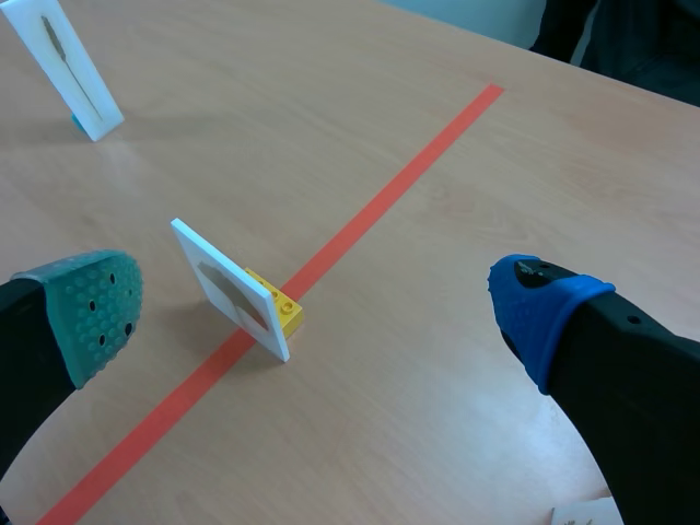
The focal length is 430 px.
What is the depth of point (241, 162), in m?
0.462
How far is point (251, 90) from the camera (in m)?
0.536
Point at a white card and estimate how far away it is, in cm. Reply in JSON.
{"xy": [39, 22], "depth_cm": 38.3}
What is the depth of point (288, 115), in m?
0.505
